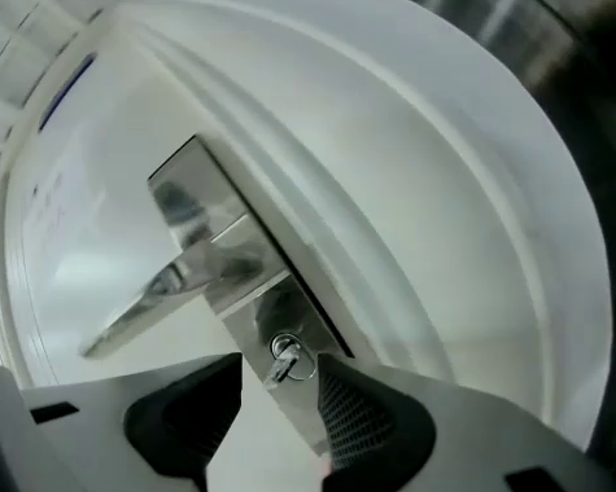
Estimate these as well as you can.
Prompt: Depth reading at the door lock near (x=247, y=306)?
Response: 127 mm

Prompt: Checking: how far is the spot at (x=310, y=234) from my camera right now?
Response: 112 mm

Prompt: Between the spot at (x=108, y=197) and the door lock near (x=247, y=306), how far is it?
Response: 208 mm

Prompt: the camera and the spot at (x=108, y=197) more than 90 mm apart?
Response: Yes

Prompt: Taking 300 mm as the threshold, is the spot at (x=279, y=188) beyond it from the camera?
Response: No

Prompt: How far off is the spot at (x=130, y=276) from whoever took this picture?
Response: 141 mm

